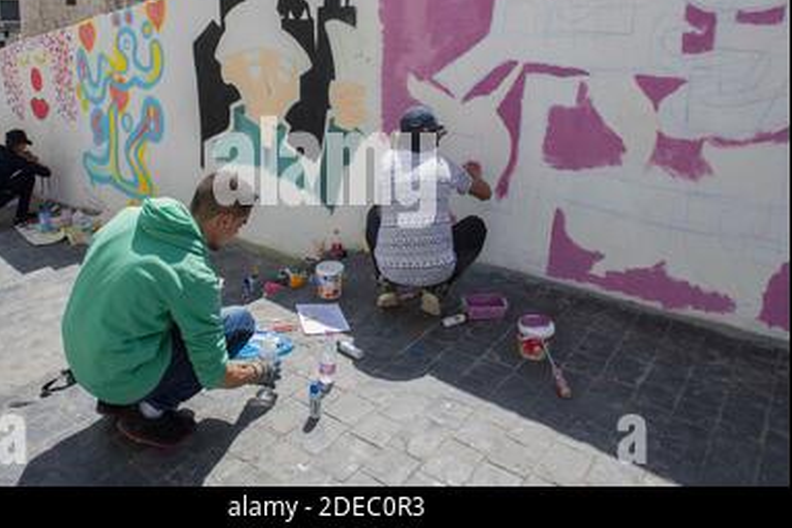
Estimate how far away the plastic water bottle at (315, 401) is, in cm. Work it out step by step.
Edges: (317, 380), (316, 421)
True span across the line of sight ≈ 20.1 cm
Apparent span = √((317 - 316)² + (421 - 380)²) = 41 px
Focal length ≈ 640 px
Distance = focal length × true span / apparent span = 640 × 20.1 / 41 = 313.8 cm
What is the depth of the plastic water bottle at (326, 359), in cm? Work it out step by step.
Edges: (328, 335), (328, 388)
True span across the line of sight ≈ 28.3 cm
Apparent span = 388 - 335 = 53 px
Distance = focal length × true span / apparent span = 640 × 28.3 / 53 = 341.7 cm
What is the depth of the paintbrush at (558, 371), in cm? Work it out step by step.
Edges: (546, 342), (566, 398)
True span across the line of sight ≈ 29.7 cm
Apparent span = √((566 - 546)² + (398 - 342)²) = 59 px
Distance = focal length × true span / apparent span = 640 × 29.7 / 59 = 322.2 cm
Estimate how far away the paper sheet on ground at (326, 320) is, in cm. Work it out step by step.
Edges: (298, 322), (347, 320)
True span across the line of sight ≈ 32.2 cm
Apparent span = √((347 - 298)² + (322 - 320)²) = 49 px
Distance = focal length × true span / apparent span = 640 × 32.2 / 49 = 420.6 cm
